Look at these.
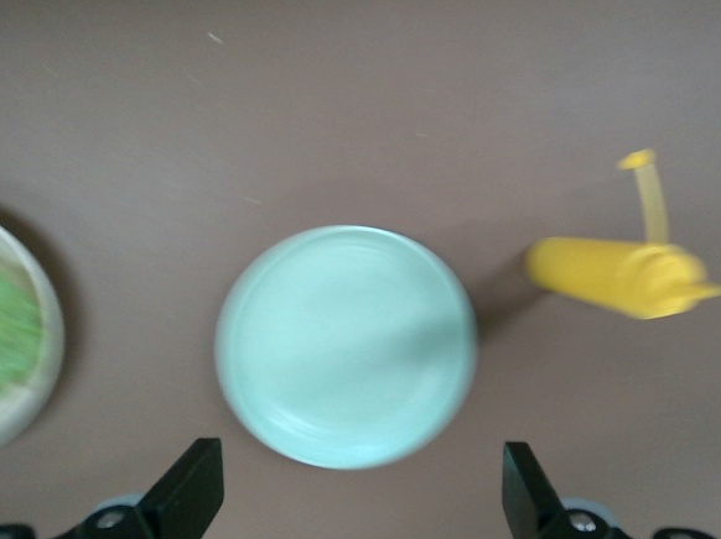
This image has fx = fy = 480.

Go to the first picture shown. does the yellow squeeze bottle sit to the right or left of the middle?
right

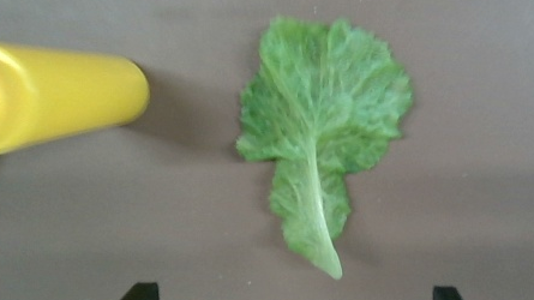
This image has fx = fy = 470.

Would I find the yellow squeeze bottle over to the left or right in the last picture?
left

